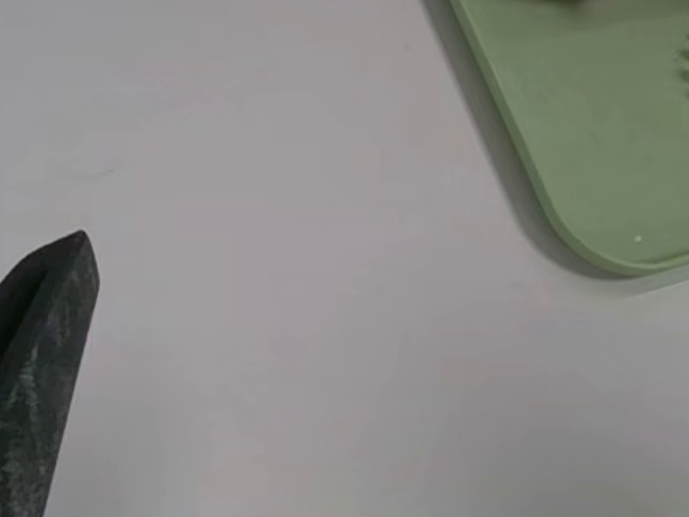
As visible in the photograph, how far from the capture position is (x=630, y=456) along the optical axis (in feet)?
0.973

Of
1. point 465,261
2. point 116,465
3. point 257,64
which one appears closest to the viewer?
point 116,465

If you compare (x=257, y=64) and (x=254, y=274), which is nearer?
(x=254, y=274)

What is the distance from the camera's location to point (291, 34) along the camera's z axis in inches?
13.56

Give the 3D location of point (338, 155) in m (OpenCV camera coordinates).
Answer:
(-0.002, -0.038, 0.326)

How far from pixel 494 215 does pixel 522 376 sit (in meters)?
0.062

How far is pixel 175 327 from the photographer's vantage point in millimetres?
292

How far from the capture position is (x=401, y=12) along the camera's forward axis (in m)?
0.356

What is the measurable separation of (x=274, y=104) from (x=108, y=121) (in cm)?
6.0

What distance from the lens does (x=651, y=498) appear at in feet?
0.956

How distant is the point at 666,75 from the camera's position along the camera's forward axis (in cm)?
35.9

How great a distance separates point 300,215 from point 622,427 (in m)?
0.134

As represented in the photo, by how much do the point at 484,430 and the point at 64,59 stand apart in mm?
201

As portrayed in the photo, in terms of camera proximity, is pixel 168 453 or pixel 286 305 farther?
pixel 286 305

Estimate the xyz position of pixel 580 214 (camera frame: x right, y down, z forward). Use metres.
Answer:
(0.088, -0.016, 0.328)

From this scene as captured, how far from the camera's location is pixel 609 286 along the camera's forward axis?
1.053ft

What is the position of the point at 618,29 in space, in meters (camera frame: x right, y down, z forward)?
(0.113, -0.094, 0.365)

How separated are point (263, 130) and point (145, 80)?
0.047 m

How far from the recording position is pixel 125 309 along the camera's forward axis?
0.292 meters

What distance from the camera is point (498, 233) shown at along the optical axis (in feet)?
1.060

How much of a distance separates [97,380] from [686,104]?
25.0cm

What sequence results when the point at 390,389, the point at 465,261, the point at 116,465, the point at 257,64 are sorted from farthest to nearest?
1. the point at 257,64
2. the point at 465,261
3. the point at 390,389
4. the point at 116,465

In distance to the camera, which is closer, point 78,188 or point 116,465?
point 116,465
